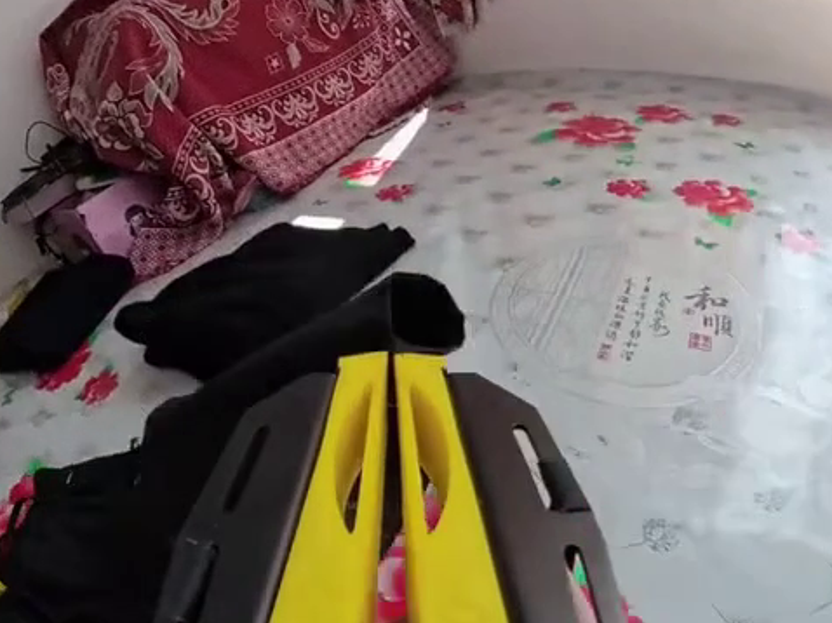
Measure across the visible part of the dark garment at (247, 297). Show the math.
Physical size ~ 41.7 cm
Endpoints: (144, 356), (373, 226)
Apparent size = sqrt((373 - 144)**2 + (356 - 226)**2) = 263 px
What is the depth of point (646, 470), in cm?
40.4
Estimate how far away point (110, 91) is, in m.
0.790
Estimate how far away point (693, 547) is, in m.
0.338
